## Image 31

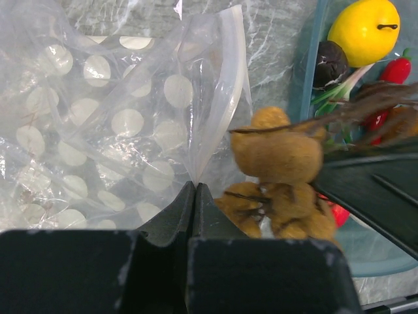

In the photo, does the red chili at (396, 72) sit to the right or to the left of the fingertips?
right
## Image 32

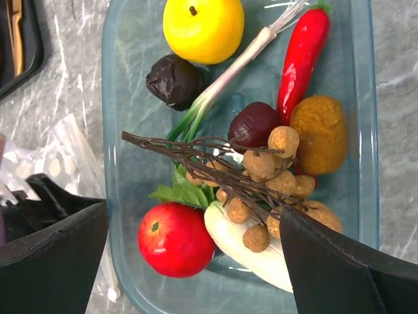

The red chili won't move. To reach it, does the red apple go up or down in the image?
up
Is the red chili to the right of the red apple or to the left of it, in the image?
right
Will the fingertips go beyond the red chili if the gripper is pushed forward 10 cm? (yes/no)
no
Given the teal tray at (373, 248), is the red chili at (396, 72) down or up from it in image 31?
up
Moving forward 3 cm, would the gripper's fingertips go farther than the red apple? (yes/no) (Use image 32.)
no
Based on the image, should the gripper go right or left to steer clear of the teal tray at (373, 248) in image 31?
left
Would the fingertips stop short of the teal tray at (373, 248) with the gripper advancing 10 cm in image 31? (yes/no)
no
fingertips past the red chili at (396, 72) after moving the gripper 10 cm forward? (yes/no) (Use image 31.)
no
